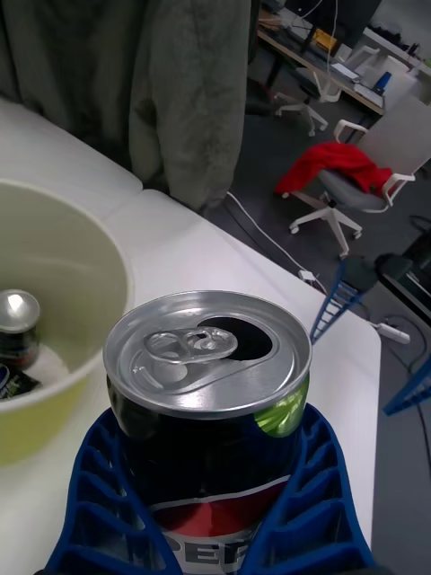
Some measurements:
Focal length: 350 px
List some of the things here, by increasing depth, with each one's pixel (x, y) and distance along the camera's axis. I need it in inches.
pale yellow bucket: [52, 250], 13.6 in
desk: [170, 248], 26.3 in
white power strip: [385, 330], 81.3 in
white office chair: [400, 141], 83.0 in
red cloth: [348, 160], 84.7 in
white power strip: [305, 275], 85.3 in
white power strip: [311, 277], 85.7 in
desk: [311, 62], 101.2 in
black monitor: [354, 16], 103.2 in
white office chair: [310, 85], 137.4 in

